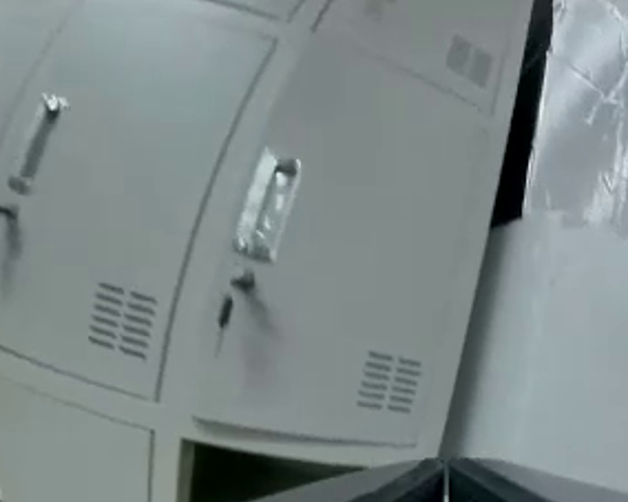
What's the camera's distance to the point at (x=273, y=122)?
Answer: Approximately 377 mm.
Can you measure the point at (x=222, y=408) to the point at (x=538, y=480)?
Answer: ~313 mm
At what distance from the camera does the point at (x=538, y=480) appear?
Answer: Around 63 mm.
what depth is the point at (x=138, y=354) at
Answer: The camera is 343 mm from the point at (x=138, y=354).
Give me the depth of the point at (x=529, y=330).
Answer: 326 mm or so.
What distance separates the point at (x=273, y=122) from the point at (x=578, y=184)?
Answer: Approximately 466 mm.
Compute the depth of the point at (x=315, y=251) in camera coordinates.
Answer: About 353 mm.
